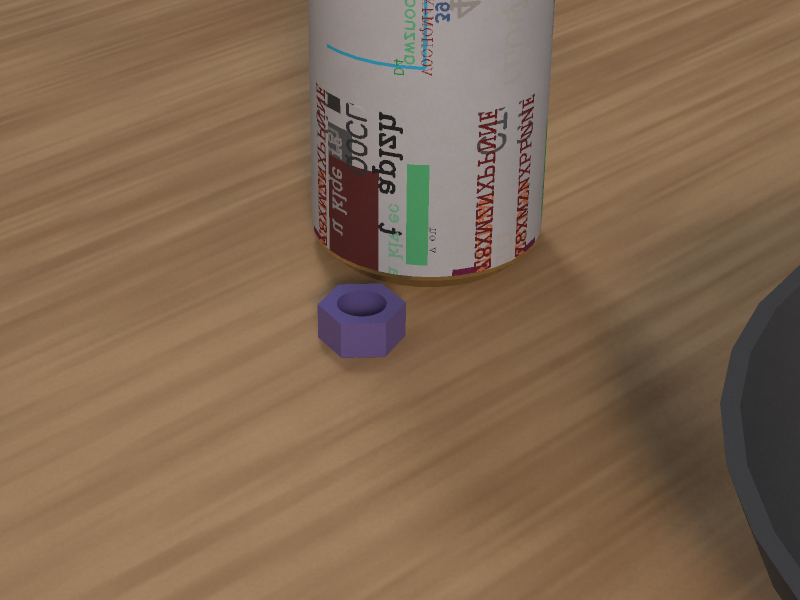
Find out if the surface at (404, 191) is farther than 20 centimeters from the camera
Yes or no? Answer: yes
What's the distance from my viewpoint to the nut at (361, 320)? Answer: 35.0 centimeters
Could you estimate how far the surface at (448, 170) is from the camera? Answer: 35.9 centimeters
I want to know how far the surface at (303, 208) is from the camera. Answer: 41.0 centimeters
Would you say the surface at (423, 249) is behind the surface at (780, 381), depth-wise, from the camera's view? Yes or no? Answer: yes
Measure the nut at (361, 320) to the surface at (423, 249), straight line. Answer: 2.8 centimeters
What's the camera depth reading for the surface at (586, 297)? Answer: 37.5 centimeters
